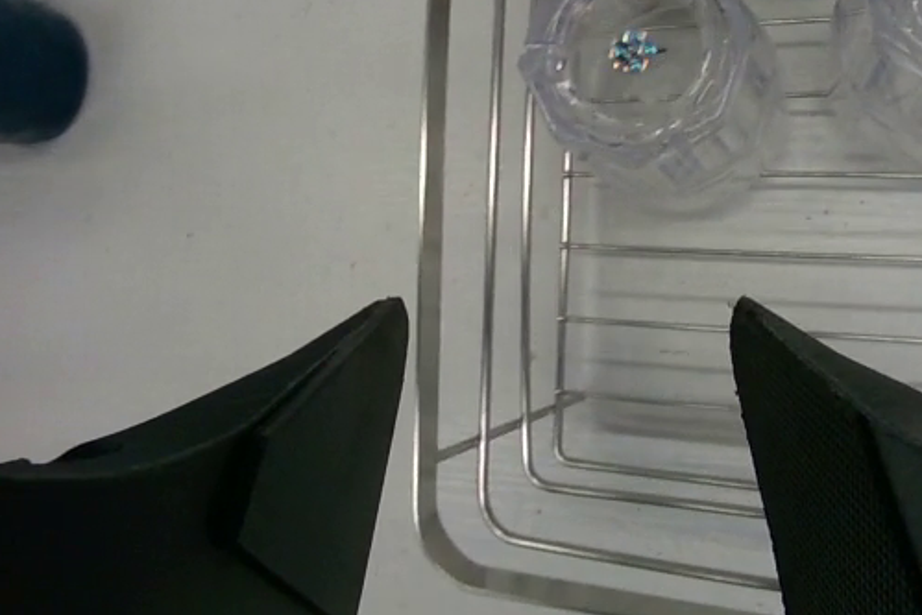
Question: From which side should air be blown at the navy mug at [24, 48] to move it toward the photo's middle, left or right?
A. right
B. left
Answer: B

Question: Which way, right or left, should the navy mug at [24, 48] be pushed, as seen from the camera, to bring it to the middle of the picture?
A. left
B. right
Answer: B

